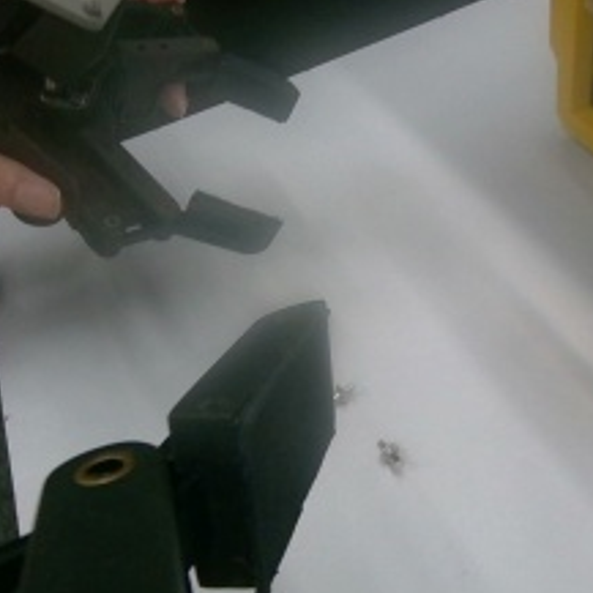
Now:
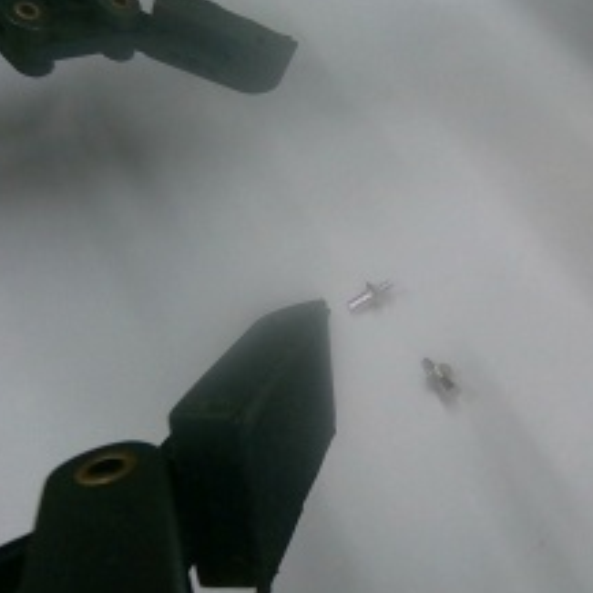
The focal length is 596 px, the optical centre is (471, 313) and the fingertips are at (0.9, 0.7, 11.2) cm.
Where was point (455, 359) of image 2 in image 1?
[402, 439]
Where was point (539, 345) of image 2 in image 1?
[465, 426]
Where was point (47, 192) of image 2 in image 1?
[85, 323]
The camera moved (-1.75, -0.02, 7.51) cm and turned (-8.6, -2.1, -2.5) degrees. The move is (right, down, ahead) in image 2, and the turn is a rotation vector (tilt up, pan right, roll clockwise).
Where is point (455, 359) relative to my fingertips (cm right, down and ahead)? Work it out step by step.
Match in image 1: (402, 439)
Lens distortion: small
Corrected for the turn = (402, 439) rotated by (8.6, 2.1, 2.5) degrees = (422, 345)
Parallax in x = 422 - 455 = -33 px
Pixels from centre = 422 - 471 = -49 px
Depth = (focal length × move right - pixels from centre × move ahead) / parallax = (596 × (-1.75) - (-49) × 7.51) / (-33) = (-1043 - (-367.99)) / (-33) = -675.01 / (-33) = 20.5 cm
Right of the camera = (x - centre x) × depth / focal length = (455 - 471) × 20.5 / 596 = -0.6 cm
Down from the camera = (y - centre y) × depth / focal length = (359 - 313) × 20.5 / 596 = 1.6 cm
From the fingertips = (right, down, depth) - fingertips = (-0.6, 1.6, 20.5) - (0.9, 0.7, 11.2) = (-1.5, 0.9, 9.3) cm
Would closing now pinch that exact spot? no
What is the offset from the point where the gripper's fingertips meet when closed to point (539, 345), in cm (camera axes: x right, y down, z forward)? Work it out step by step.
Match in image 1: (465, 426)
Lens distortion: small
Corrected for the turn = (465, 426) rotated by (8.6, 2.1, 2.5) degrees = (484, 335)
Parallax in x = 484 - 539 = -55 px
Pixels from centre = 484 - 471 = 13 px
Depth = (focal length × move right - pixels from centre × move ahead) / parallax = (596 × (-1.75) - 13 × 7.51) / (-55) = (-1043 - 97.63) / (-55) = -1140.63 / (-55) = 20.7 cm
Right of the camera = (x - centre x) × depth / focal length = (539 - 471) × 20.7 / 596 = 2.4 cm
Down from the camera = (y - centre y) × depth / focal length = (345 - 313) × 20.7 / 596 = 1.1 cm
From the fingertips = (right, down, depth) - fingertips = (2.4, 1.1, 20.7) - (0.9, 0.7, 11.2) = (1.5, 0.4, 9.5) cm
Would closing now pinch that exact spot? no
